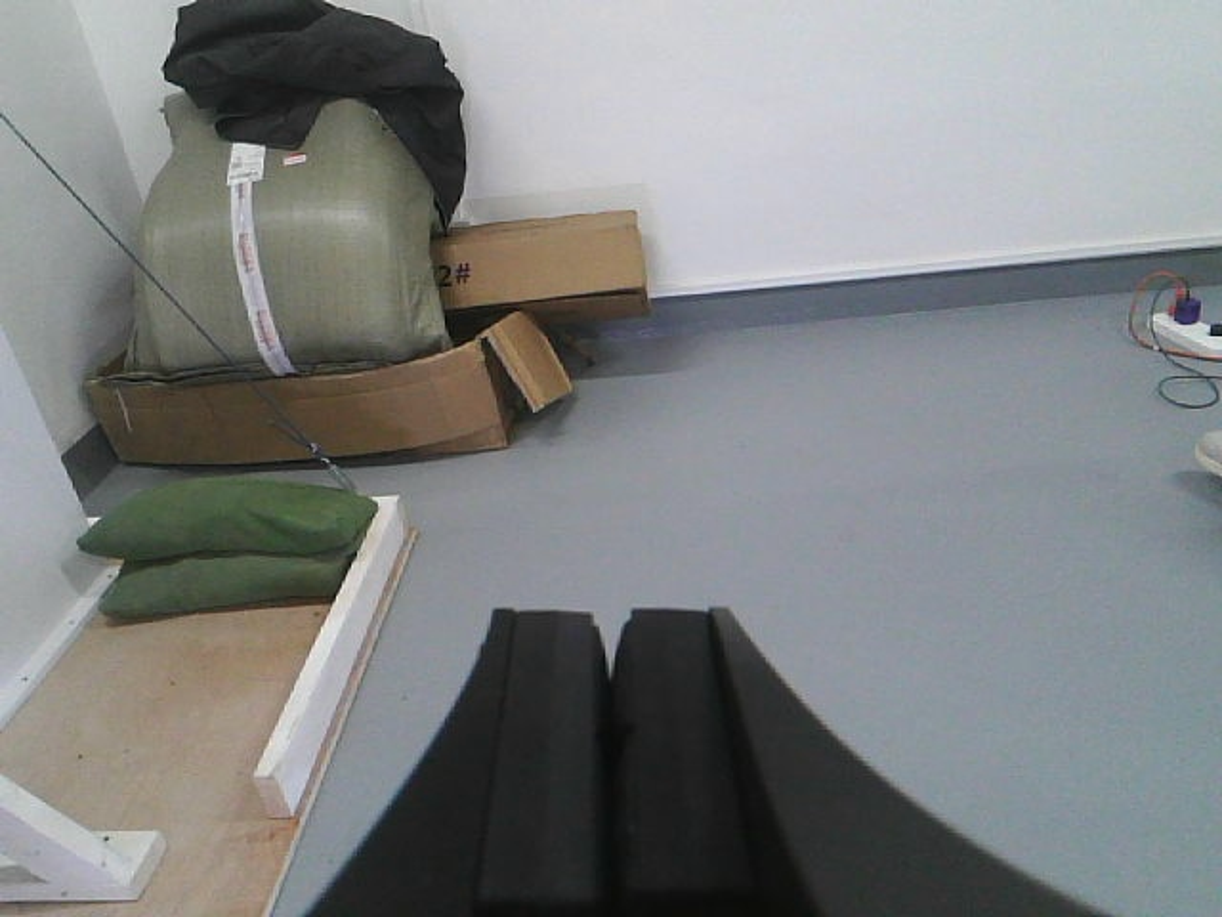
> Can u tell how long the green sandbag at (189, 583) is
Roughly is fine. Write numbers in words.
seventeen inches
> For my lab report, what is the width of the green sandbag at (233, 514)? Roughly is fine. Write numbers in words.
five inches
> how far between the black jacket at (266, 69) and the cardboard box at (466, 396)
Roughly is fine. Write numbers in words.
thirty inches
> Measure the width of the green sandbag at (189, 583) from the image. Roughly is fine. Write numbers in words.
three inches
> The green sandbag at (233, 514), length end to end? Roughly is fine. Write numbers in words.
eighteen inches
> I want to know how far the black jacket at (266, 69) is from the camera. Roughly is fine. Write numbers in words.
seventy-six inches
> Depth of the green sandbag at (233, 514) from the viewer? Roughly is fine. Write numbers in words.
sixty-two inches
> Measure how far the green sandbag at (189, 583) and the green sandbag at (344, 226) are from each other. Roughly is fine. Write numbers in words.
twenty-nine inches
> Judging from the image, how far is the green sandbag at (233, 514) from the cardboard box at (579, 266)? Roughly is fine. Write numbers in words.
thirty-seven inches
